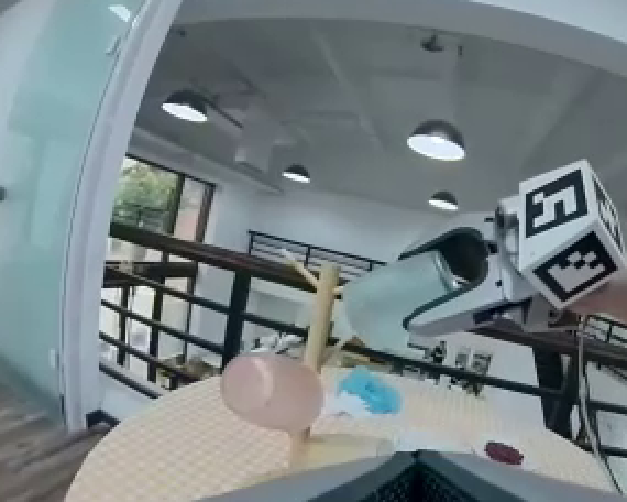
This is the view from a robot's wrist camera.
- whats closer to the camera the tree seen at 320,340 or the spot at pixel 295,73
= tree seen at 320,340
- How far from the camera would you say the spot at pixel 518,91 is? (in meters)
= 3.500
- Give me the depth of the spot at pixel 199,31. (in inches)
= 159.3
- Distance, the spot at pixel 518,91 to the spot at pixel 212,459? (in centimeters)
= 467.7
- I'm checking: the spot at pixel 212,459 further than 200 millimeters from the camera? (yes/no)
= yes
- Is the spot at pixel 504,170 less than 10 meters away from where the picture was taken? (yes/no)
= yes
